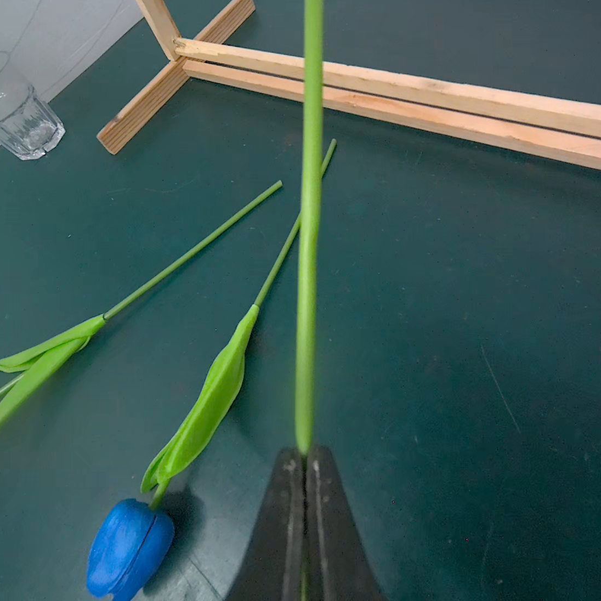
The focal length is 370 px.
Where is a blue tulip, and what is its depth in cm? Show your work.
Pixel: (132, 540)
Edge pixels: (95, 537), (157, 568)
Size in pixels = √((157 − 95)² + (568 − 537)²) = 69 px
True size ≈ 3.5 cm
Depth = focal length × true size / size in pixels = 370 × 3.5 / 69 = 18.8 cm
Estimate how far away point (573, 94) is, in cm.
30.0
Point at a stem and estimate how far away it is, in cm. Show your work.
Pixel: (275, 186)
Edge pixels: (104, 319), (281, 183)
Size in pixels = √((281 − 104)² + (319 − 183)²) = 223 px
True size ≈ 18.3 cm
Depth = focal length × true size / size in pixels = 370 × 18.3 / 223 = 30.4 cm
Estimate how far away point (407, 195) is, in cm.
29.0
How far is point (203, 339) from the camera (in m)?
0.270
